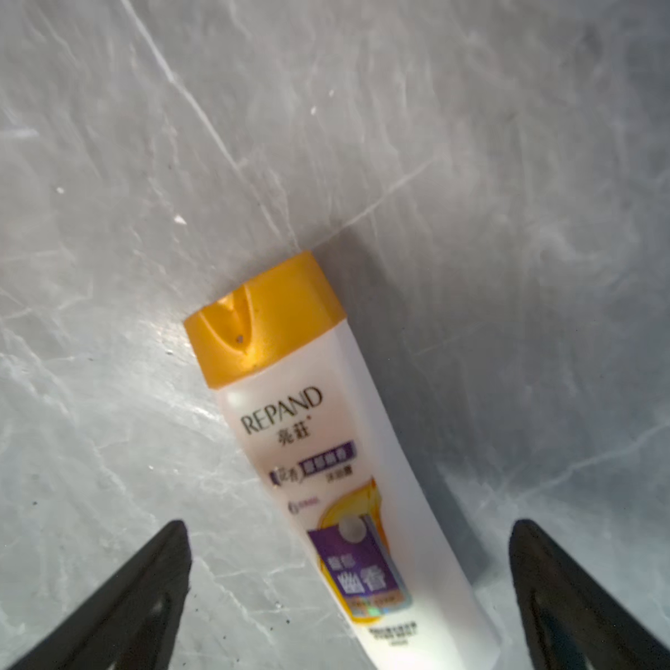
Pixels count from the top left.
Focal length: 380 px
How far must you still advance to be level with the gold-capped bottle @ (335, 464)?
6 millimetres
